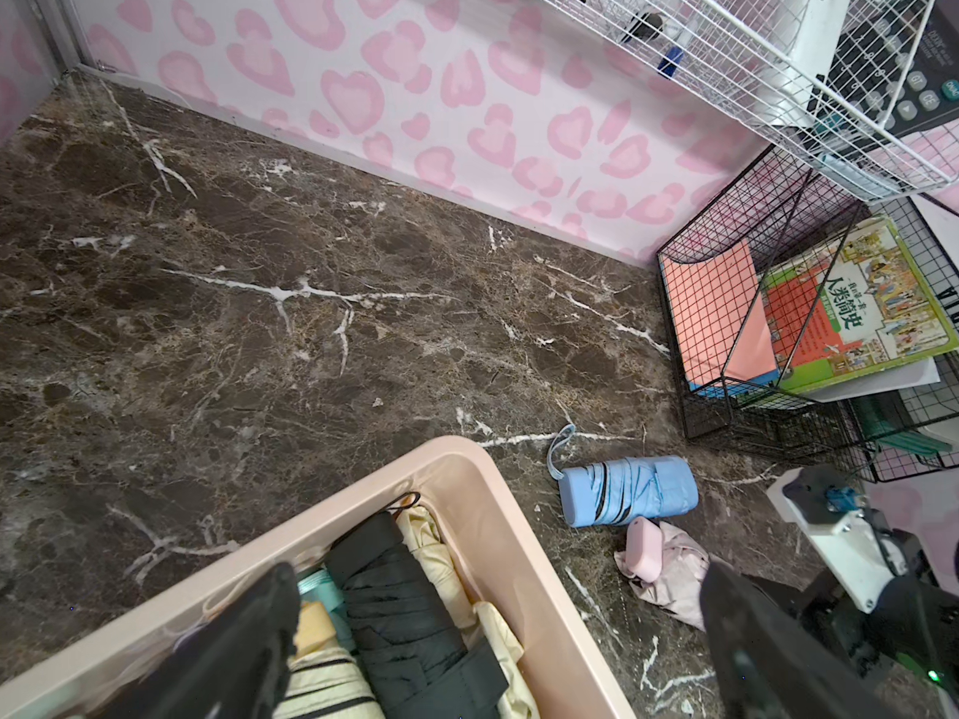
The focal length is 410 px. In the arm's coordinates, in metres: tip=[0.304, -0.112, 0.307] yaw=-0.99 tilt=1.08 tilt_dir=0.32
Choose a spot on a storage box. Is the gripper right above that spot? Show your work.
Storage box: at (448, 469)
Going straight down, the gripper lands at: (354, 607)
Error right in the picture: about 0.040 m
Error up in the picture: about 0.073 m
Picture right, in the arm's axes = (cos(yaw), sin(yaw)) = (cos(-0.99), sin(-0.99)) = (0.549, -0.836)
Picture up, in the arm's axes = (-sin(yaw), cos(yaw)) = (0.836, 0.549)
Move = error right * picture right + error up * picture up = 0.040 * (0.549, -0.836) + 0.073 * (0.836, 0.549) = (0.083, 0.007) m
Target = tip + move = (0.304, -0.112) + (0.083, 0.007) = (0.387, -0.105) m
Length of the move = sqrt(0.083^2 + 0.007^2) = 0.083 m
Lined up (within 0.02 m)? 0.083 >= 0.02, so no
